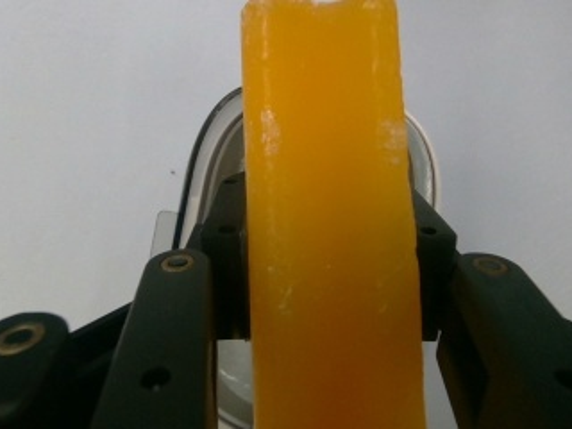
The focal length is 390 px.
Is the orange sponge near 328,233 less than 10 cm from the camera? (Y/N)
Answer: Y
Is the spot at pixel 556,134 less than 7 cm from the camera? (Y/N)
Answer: N
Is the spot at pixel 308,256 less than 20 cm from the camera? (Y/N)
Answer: Y
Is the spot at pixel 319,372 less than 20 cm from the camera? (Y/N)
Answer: Y
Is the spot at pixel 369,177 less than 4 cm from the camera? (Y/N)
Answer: N
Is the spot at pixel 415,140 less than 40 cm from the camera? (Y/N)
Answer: Y
